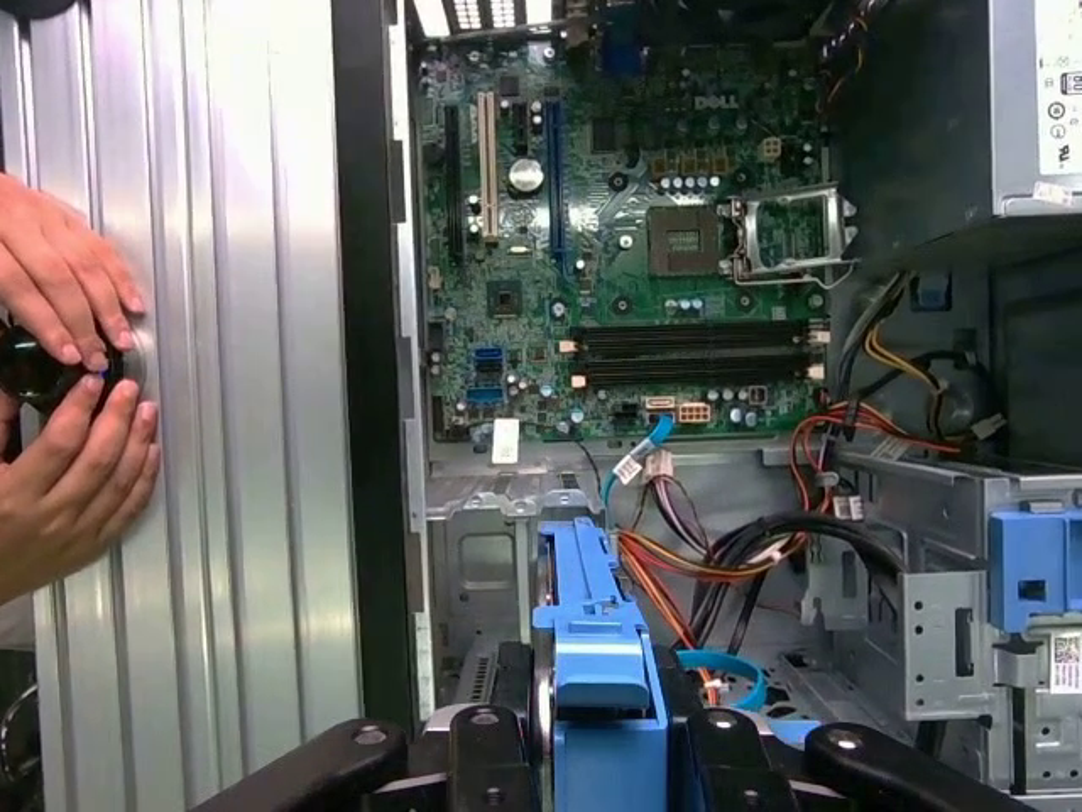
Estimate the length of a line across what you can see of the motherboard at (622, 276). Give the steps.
Physical span ≈ 23.0 cm
Opposite edges: (620, 53), (625, 435)
Apparent span = sqrt((625 - 620)^2 + (435 - 53)^2) = 382 px
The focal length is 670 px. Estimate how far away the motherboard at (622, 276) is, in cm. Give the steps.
Distance = focal length * physical span / apparent span = 670 * 23.0 / 382 = 40.3 cm
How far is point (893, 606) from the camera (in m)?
0.30
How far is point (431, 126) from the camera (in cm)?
40.3
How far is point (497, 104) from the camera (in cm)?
40.2
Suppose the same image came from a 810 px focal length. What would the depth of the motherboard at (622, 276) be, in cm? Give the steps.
Distance = focal length * physical span / apparent span = 810 * 23.0 / 382 = 48.8 cm
